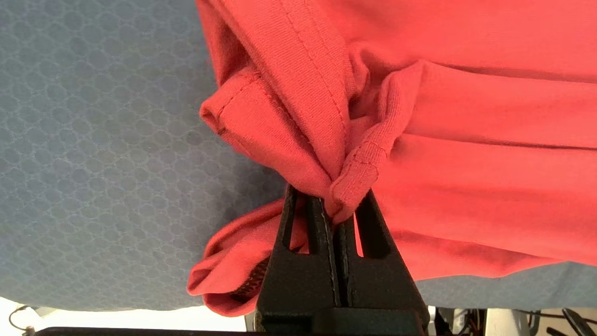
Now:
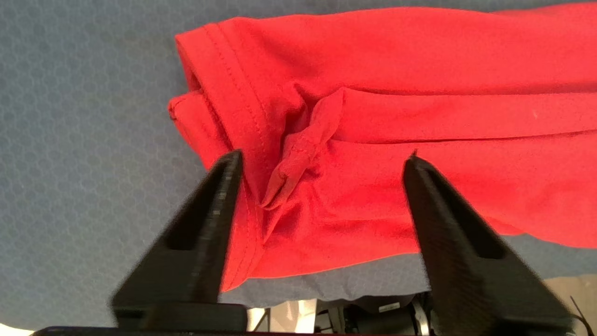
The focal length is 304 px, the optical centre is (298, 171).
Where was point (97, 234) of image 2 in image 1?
[87, 219]
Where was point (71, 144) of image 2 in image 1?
[49, 102]
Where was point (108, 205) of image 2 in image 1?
[101, 186]
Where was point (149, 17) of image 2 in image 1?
out of view
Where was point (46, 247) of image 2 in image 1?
[26, 227]
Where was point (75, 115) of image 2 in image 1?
[52, 60]
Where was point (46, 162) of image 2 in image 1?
[16, 122]
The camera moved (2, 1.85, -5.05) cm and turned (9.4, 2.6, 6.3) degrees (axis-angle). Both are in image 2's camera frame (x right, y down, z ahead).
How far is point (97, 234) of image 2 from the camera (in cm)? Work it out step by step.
Same point in image 1: (87, 219)
Lens distortion: small
With the camera's turn undone = (87, 219) rotated by (-9.4, -2.6, -6.3) degrees = (65, 301)
Disparity in y = 301 − 234 = 67 px
Pixels from centre = 301 − 171 = 130 px
Depth = (focal length × move down − pixels from centre × move ahead) / disparity = (304 × 1.85 − 130 × (-5.05)) / 67 = (562.4 − (-656.5)) / 67 = 1218.9 / 67 = 18.2 cm
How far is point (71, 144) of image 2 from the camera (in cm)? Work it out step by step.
Same point in image 1: (49, 102)
Lens distortion: small
With the camera's turn undone = (49, 102) rotated by (-9.4, -2.6, -6.3) degrees = (26, 180)
Disparity in x = 26 − 71 = -45 px
Pixels from centre = 26 − 298 = -272 px
Depth = (focal length × move right − pixels from centre × move ahead) / disparity = (304 × 2 − (-272) × (-5.05)) / (-45) = (608 − 1373.6) / (-45) = -765.6 / (-45) = 17.0 cm
